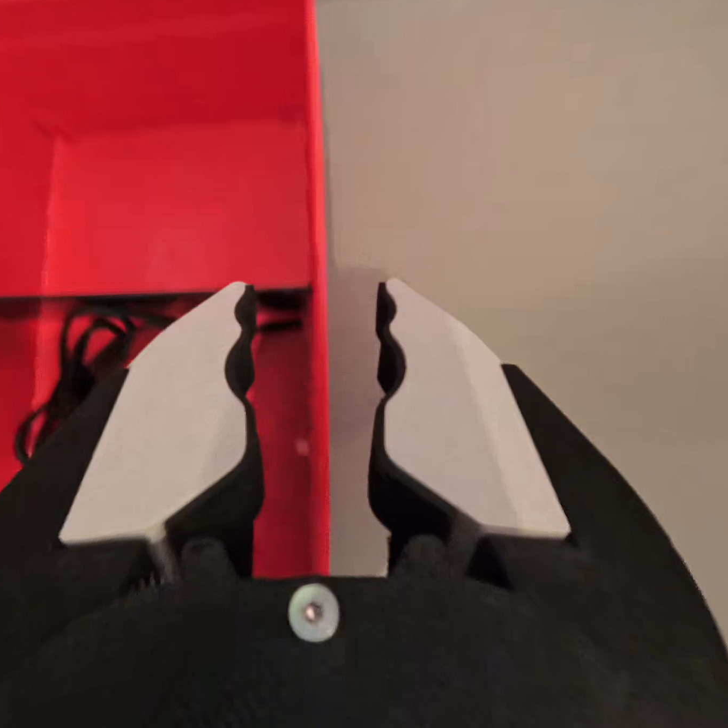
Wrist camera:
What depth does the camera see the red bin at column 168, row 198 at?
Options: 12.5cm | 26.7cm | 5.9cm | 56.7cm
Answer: 26.7cm
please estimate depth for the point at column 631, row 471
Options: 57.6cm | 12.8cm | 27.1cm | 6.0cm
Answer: 27.1cm
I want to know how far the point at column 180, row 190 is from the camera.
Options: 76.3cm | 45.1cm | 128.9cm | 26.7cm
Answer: 26.7cm
